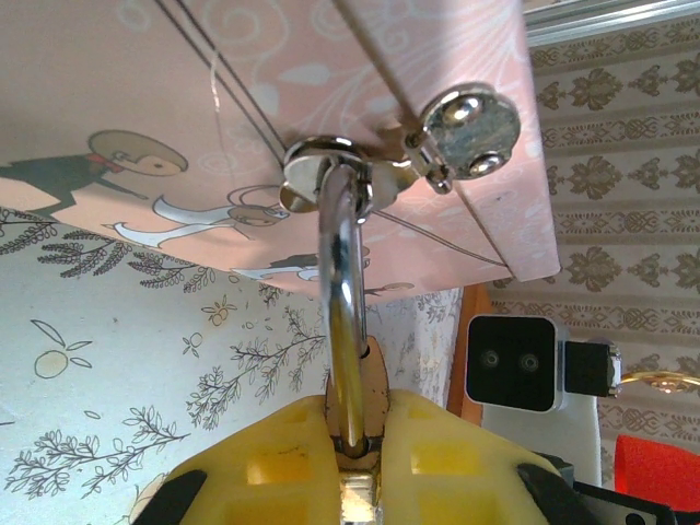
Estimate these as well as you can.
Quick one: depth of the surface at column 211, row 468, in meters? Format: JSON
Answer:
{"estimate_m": 0.065}
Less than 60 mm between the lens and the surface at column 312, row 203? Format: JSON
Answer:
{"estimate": false}
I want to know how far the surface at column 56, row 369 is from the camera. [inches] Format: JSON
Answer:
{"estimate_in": 4.7}
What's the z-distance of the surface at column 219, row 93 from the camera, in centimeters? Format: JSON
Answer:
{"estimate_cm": 6.0}
